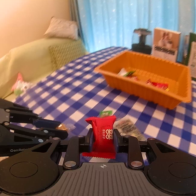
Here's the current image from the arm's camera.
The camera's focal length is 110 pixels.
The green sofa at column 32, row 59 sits 110.3 cm from the camera.
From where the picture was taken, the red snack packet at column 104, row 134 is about 12.8 cm away.
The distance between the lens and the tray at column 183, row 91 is 24.3 cm.
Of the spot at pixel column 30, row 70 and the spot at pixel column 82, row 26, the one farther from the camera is the spot at pixel column 82, row 26.
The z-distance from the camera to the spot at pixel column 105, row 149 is 12.4 cm.
